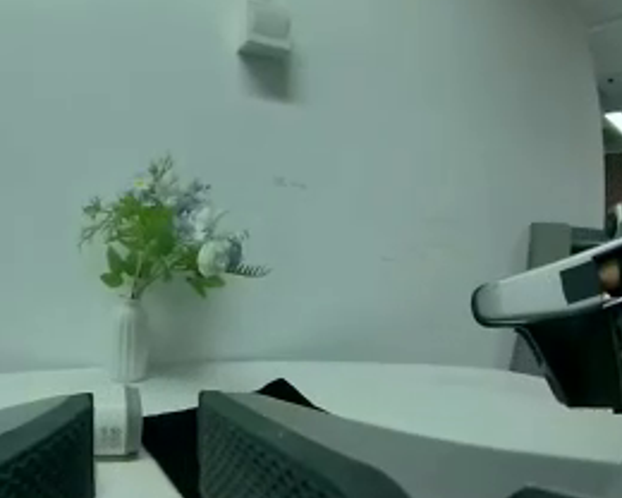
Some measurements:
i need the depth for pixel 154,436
approximately 13.8 in
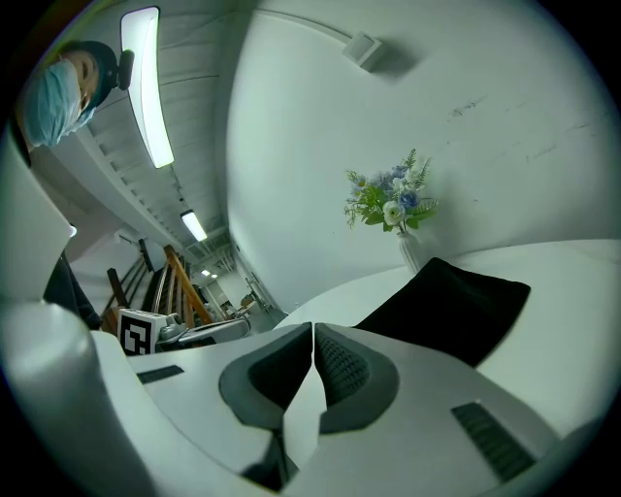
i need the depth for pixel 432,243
approximately 14.0 in
